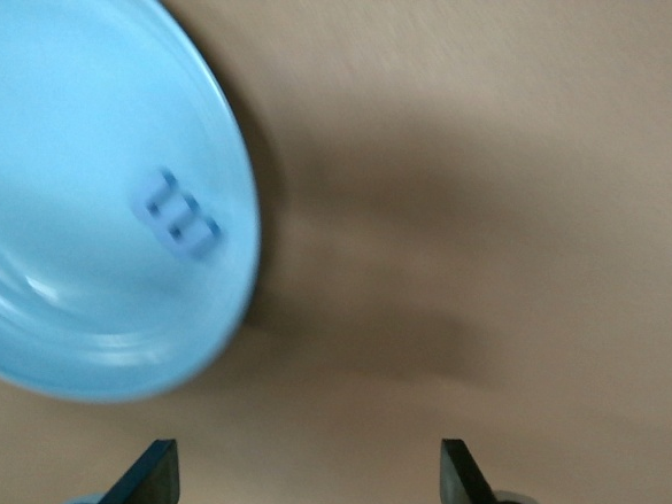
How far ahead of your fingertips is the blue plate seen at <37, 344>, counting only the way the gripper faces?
That'd be 64mm.
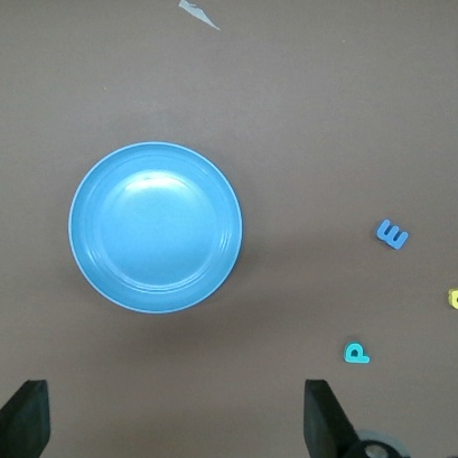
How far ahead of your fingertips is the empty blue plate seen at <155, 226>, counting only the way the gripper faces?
That'd be 351mm.
